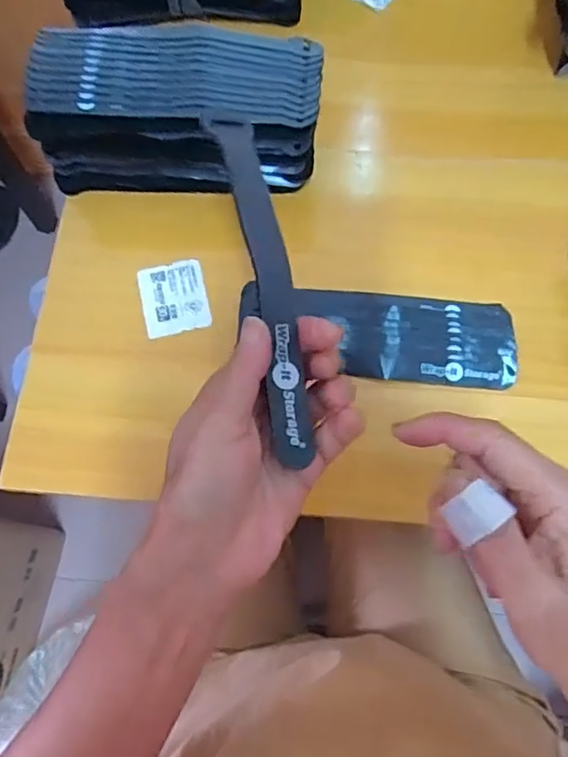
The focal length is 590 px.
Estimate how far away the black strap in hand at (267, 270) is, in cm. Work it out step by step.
Edges: (229, 114), (303, 469)
Real span ≈ 17.6 cm
Apparent span = √((303 - 229)² + (469 - 114)²) = 363 px
Depth = focal length · real span / apparent span = 590 · 17.6 / 363 = 28.6 cm
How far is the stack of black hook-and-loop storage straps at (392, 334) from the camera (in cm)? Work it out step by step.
Edges: (296, 313), (514, 330)
Real span ≈ 16.5 cm
Apparent span = √((514 - 296)² + (330 - 313)²) = 219 px
Depth = focal length · real span / apparent span = 590 · 16.5 / 219 = 44.5 cm
